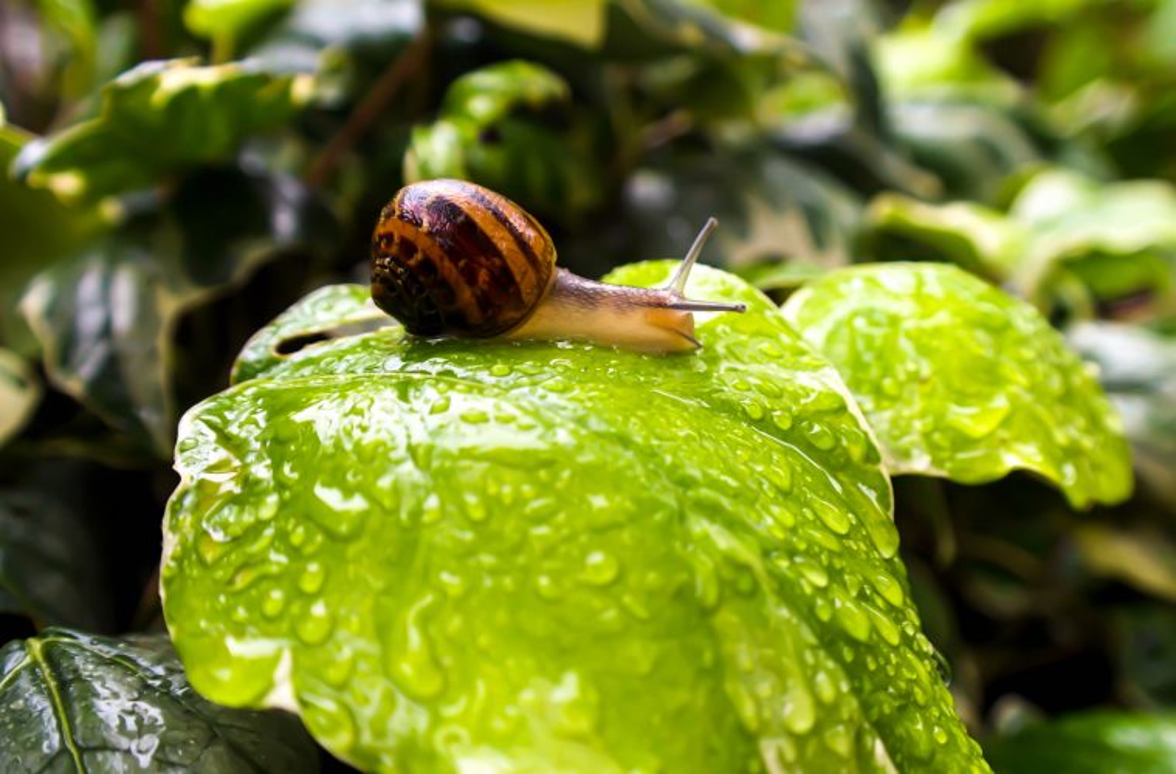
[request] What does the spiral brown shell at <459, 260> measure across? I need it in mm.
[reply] 22 mm
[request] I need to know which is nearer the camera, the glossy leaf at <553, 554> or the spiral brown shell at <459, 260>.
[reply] The glossy leaf
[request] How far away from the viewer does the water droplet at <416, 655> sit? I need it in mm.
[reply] 122 mm
